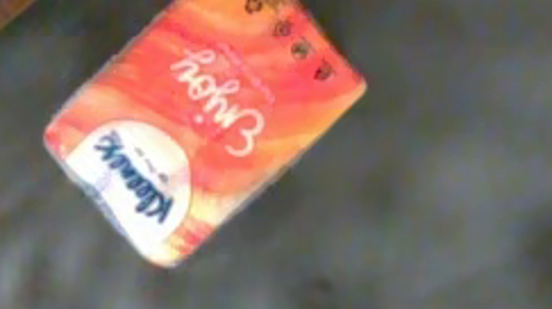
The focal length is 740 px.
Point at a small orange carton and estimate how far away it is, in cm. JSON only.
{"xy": [194, 119], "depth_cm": 19.0}
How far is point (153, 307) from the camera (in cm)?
22.0
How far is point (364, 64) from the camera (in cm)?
21.4
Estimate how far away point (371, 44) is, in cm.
21.4
